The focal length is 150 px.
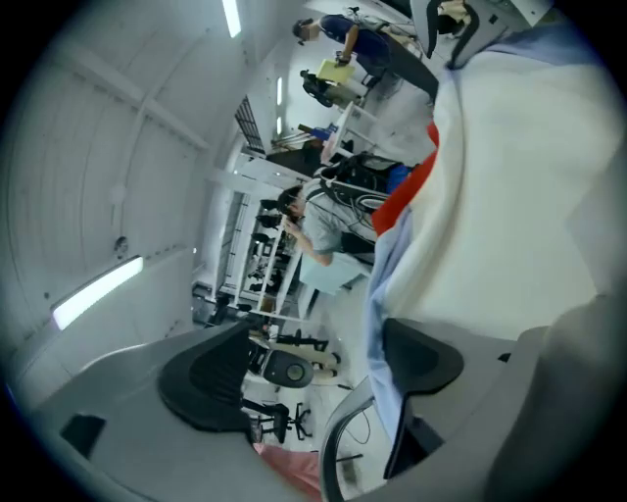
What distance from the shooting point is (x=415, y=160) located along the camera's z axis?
126.8cm

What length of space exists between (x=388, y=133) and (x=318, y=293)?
3084 millimetres

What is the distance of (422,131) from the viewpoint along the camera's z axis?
1.197 meters

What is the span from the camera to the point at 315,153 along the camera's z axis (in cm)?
219.9

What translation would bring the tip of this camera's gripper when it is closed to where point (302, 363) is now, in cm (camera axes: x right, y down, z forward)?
(-13.9, 95.0, 100.1)

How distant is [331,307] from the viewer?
85.67 inches

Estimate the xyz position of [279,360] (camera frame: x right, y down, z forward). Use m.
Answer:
(-0.321, 0.952, 1.075)

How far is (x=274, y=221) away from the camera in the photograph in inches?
82.83

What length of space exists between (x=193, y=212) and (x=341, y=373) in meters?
3.478

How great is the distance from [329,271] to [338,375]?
1279mm

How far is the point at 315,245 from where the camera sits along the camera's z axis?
883mm

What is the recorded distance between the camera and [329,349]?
1.816 metres

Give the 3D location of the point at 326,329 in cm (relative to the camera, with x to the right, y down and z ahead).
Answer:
(14.5, 122.4, 208.1)

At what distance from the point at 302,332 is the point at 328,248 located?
2886mm

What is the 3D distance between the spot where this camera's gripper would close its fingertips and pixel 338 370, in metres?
1.958

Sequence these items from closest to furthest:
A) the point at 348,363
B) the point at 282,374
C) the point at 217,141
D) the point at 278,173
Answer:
1. the point at 282,374
2. the point at 348,363
3. the point at 217,141
4. the point at 278,173

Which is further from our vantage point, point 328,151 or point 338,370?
point 328,151

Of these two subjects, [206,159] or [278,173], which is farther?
[278,173]

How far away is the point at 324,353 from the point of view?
4.943 feet

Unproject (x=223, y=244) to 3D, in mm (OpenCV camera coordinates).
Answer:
(-1541, -78, 2211)

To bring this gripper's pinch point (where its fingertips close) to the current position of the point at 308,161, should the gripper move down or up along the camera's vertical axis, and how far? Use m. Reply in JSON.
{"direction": "up", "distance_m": 1.671}

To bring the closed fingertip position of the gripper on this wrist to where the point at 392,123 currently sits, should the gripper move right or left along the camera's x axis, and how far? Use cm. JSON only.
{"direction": "right", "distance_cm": 120.4}

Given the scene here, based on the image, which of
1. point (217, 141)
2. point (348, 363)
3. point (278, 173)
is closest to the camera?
point (348, 363)

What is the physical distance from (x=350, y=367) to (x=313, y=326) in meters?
1.389

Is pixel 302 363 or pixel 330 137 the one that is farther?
pixel 330 137

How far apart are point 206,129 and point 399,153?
3111mm

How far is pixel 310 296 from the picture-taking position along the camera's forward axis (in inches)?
105.38
